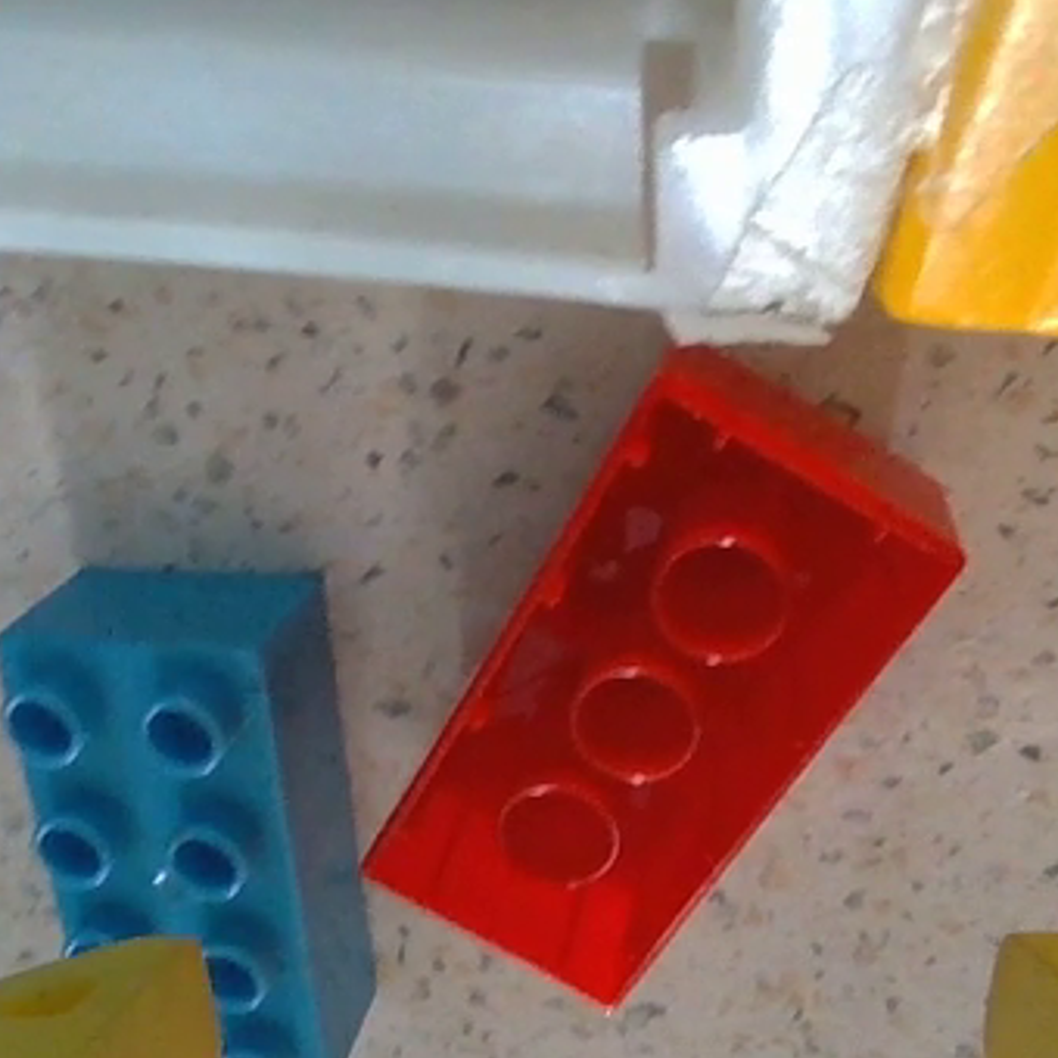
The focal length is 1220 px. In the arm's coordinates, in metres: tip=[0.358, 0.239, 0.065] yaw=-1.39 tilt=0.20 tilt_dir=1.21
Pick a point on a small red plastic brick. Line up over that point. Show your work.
Small red plastic brick: pixel (661, 670)
Spot straight below the gripper: (648, 791)
Error right in the picture ~ 0.002 m
Error up in the picture ~ 0.014 m
Picture right, in the arm's axes = (cos(yaw), sin(yaw)) = (cos(-1.39), sin(-1.39)) = (0.180, -0.984)
Picture up, in the arm's axes = (-sin(yaw), cos(yaw)) = (0.984, 0.180)
Move = error right * picture right + error up * picture up = 0.002 * (0.180, -0.984) + 0.014 * (0.984, 0.180) = (0.014, 0.001) m
Target = tip + move = (0.358, 0.239) + (0.014, 0.001) = (0.372, 0.240) m
Length of the move = sqrt(0.014**2 + 0.001**2) = 0.014 m
Lined up before the move (within 0.02 m)? 0.014 < 0.02, so yes
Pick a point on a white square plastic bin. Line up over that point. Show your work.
White square plastic bin: pixel (203, 85)
Spot straight below the gripper: (648, 791)
Error right in the picture ~ -0.029 m
Error up in the picture ~ 0.066 m
Picture right, in the arm's axes = (cos(yaw), sin(yaw)) = (cos(-1.39), sin(-1.39)) = (0.180, -0.984)
Picture up, in the arm's axes = (-sin(yaw), cos(yaw)) = (0.984, 0.180)
Move = error right * picture right + error up * picture up = -0.029 * (0.180, -0.984) + 0.066 * (0.984, 0.180) = (0.060, 0.040) m
Target = tip + move = (0.358, 0.239) + (0.060, 0.040) = (0.418, 0.279) m
Length of the move = sqrt(0.060**2 + 0.040**2) = 0.072 m
Lined up before the move (within 0.02 m)? 0.072 >= 0.02, so no
